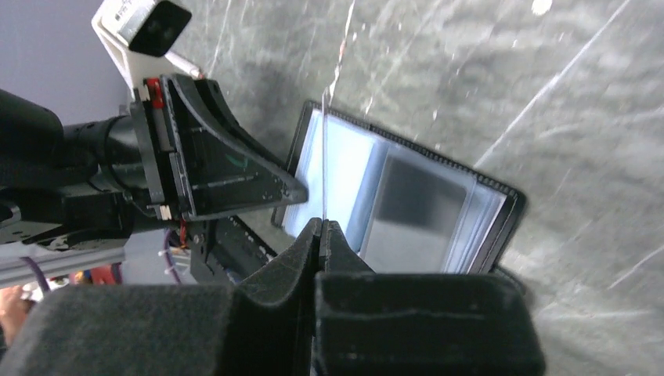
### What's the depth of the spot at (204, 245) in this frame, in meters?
Depth: 0.399 meters.

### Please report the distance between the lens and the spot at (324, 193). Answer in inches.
9.8 inches from the camera.

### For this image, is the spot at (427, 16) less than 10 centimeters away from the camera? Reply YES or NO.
NO.

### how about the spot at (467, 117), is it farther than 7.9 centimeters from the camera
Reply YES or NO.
YES.

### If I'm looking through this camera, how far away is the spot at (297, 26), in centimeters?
Its depth is about 26.6 centimeters.

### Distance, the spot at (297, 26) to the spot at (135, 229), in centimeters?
It comes to 30.1 centimeters.

